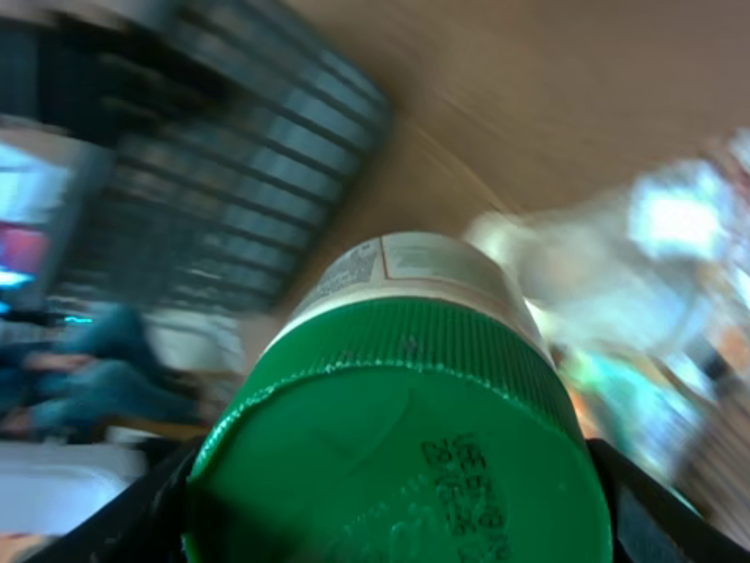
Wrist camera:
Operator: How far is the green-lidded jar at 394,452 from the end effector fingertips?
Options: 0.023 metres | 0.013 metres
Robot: 0.023 metres
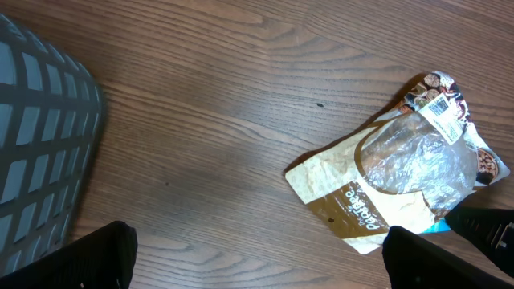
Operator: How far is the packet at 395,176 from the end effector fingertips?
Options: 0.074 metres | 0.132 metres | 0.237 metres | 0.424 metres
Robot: 0.237 metres
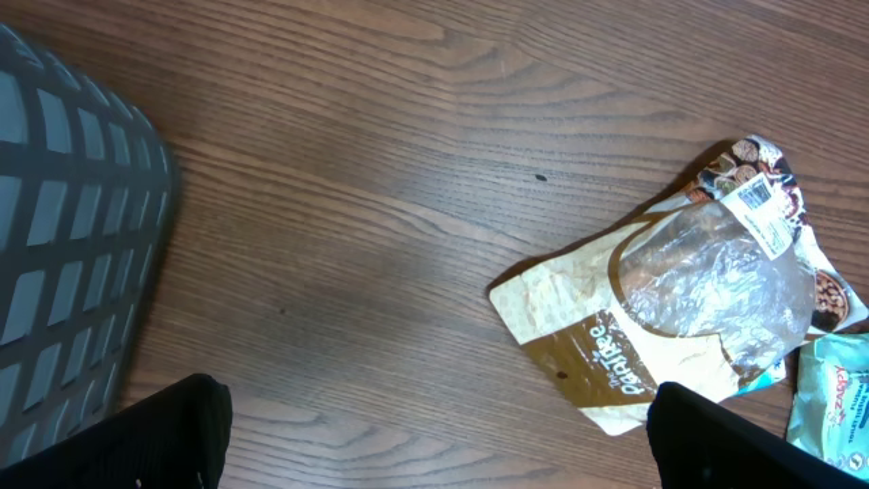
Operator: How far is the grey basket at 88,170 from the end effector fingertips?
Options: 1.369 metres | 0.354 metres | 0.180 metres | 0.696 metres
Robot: 0.180 metres
